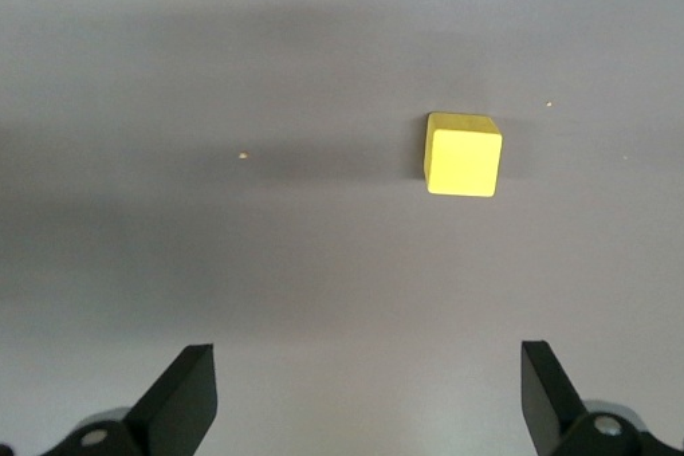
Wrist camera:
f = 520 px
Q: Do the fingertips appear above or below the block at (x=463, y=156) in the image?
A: In the image, the fingertips are below the block at (x=463, y=156).
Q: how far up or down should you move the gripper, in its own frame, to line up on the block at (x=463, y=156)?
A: For the arm to point straight at the block at (x=463, y=156), its up/down shift in the tool frame is 3.9 centimeters up.
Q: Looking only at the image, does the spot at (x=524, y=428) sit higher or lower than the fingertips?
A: In the image, the spot at (x=524, y=428) appears lower than the fingertips.
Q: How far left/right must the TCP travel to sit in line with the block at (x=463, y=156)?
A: The horizontal offset in the image from the tool tip to the block at (x=463, y=156) is 5.7 centimeters to the right.
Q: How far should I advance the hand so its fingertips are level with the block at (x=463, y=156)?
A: Along the tool axis, the block at (x=463, y=156) sits beyond the tool tip by 22.1 centimeters.
